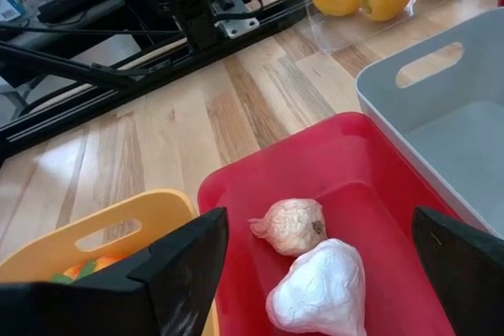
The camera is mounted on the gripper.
> Right or left: which direction should I push the red basket at <336, 164> to widen its gap from the photo's centre line?
right
> Turning the image 90 degrees clockwise, in which half would the red basket at <336, 164> land, top or bottom?
bottom
